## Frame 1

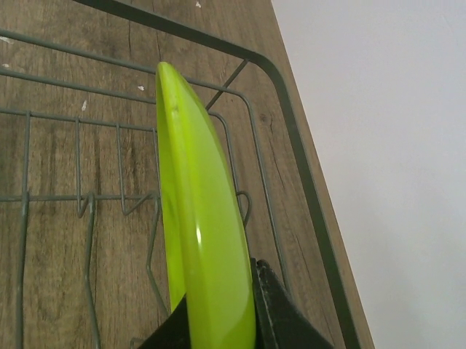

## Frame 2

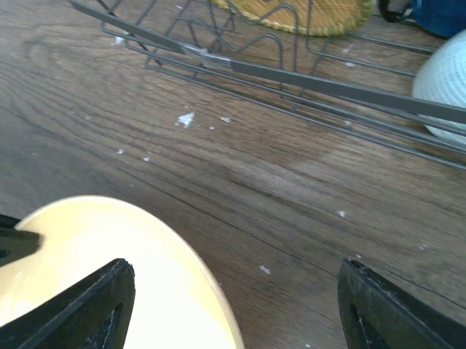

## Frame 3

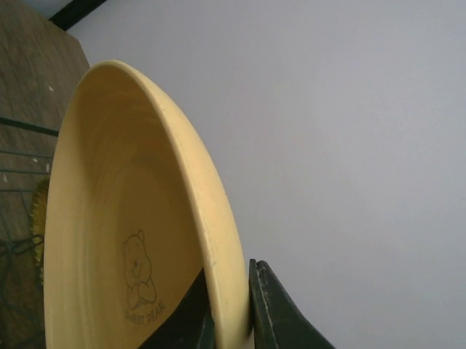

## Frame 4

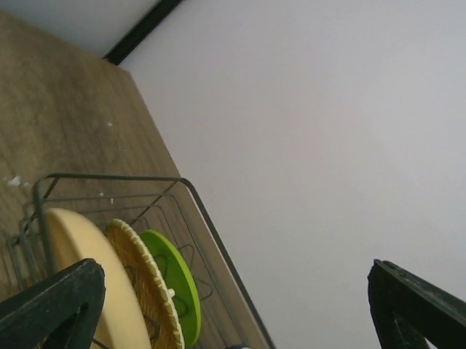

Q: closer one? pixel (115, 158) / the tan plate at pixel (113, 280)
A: tan plate at pixel (113, 280)
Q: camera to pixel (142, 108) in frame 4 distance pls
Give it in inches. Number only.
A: 28.3
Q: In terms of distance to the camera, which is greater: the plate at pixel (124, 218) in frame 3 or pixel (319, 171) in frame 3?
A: pixel (319, 171) in frame 3
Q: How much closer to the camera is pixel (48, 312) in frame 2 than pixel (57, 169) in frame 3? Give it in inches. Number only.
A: 4.7
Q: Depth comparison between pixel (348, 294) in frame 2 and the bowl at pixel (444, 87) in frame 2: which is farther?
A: bowl at pixel (444, 87) in frame 2
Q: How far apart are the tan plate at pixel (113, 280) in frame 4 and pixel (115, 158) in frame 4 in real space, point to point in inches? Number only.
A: 15.2
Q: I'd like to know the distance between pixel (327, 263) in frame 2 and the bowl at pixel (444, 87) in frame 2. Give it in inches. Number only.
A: 6.1
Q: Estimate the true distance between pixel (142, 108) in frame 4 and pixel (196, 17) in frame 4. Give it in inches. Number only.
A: 10.2
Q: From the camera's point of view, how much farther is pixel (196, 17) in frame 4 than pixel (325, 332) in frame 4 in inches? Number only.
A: 5.6
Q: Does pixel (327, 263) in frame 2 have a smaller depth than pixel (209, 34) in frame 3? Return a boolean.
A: true
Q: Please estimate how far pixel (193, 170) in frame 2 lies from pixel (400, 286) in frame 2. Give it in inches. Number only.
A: 7.7
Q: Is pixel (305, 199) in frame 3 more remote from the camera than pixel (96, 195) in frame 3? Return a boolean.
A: true
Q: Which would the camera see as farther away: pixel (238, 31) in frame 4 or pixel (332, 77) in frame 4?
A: pixel (238, 31) in frame 4
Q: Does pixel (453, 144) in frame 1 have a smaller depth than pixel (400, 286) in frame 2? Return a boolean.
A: false
